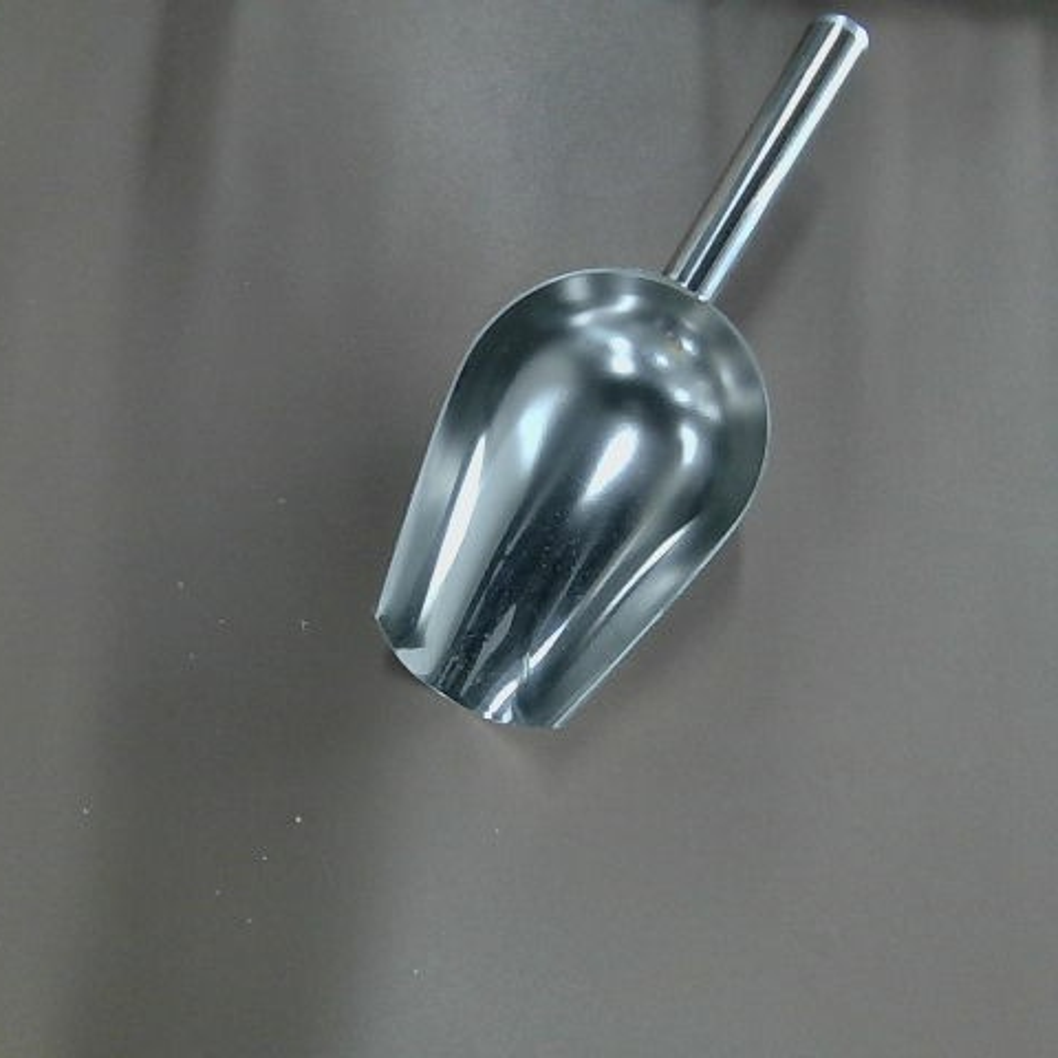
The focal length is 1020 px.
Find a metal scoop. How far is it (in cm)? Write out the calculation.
Location: (594, 461)
Edge pixels: (522, 296), (767, 418)
Size in pixels = √((767 - 522)² + (418 - 296)²) = 274 px
True size ≈ 8.1 cm
Distance = focal length × true size / size in pixels = 1020 × 8.1 / 274 = 30.2 cm
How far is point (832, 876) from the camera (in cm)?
32.5
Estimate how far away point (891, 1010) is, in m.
0.320
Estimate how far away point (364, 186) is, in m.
0.354
